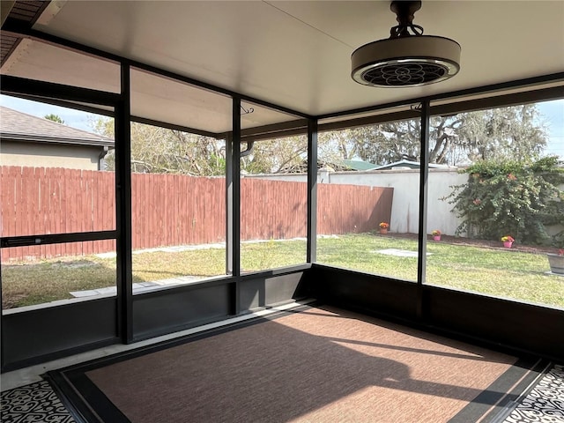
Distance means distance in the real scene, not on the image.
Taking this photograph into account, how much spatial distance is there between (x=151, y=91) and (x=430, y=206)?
21.8 ft

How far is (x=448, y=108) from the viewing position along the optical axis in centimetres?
378

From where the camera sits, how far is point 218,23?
89.5 inches

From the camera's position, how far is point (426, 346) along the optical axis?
3.26 meters

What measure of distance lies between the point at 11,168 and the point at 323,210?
572cm

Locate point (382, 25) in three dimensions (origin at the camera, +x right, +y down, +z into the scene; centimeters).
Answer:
(61, -112, 226)

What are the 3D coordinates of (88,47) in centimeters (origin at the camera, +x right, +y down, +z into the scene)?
(-143, -122, 277)

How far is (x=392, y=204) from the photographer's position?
28.3ft

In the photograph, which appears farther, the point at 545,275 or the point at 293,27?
the point at 545,275

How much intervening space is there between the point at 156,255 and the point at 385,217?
5.60m

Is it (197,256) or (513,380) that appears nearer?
(513,380)

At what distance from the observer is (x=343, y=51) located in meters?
2.71

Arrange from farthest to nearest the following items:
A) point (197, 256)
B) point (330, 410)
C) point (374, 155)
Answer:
1. point (374, 155)
2. point (197, 256)
3. point (330, 410)

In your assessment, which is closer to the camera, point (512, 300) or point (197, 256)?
point (512, 300)

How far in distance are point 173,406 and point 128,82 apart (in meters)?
2.45

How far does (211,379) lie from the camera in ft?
8.50

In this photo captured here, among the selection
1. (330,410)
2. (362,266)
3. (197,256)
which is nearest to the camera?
(330,410)

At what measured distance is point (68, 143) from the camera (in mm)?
2951

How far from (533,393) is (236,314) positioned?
260 cm

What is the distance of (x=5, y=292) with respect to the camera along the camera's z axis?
2.62 m

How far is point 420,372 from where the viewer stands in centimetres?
275

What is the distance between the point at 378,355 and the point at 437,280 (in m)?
3.49

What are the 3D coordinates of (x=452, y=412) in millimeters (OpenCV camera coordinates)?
(1008, 1191, 2209)
